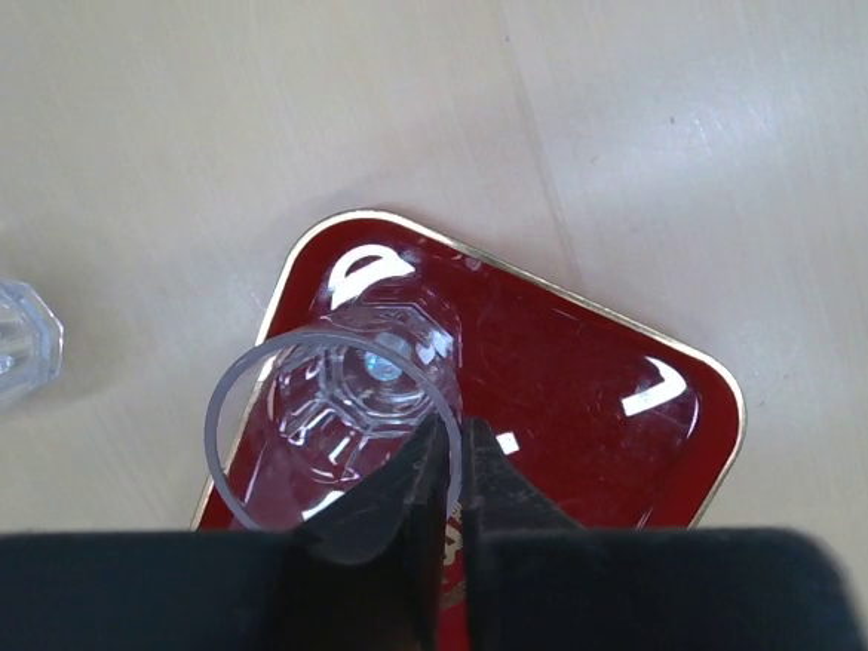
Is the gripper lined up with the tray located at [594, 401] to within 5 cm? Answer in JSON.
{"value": false}
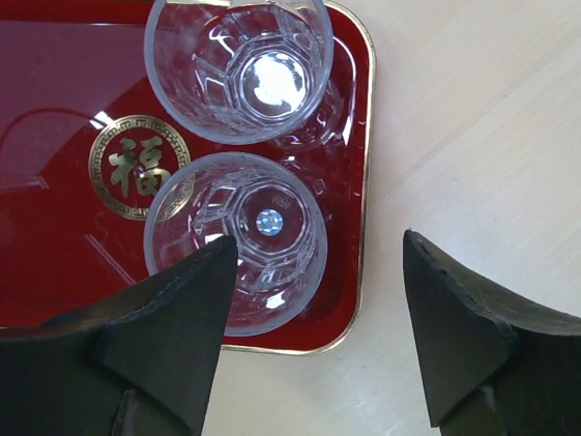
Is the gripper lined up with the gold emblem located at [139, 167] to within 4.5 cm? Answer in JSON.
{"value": false}
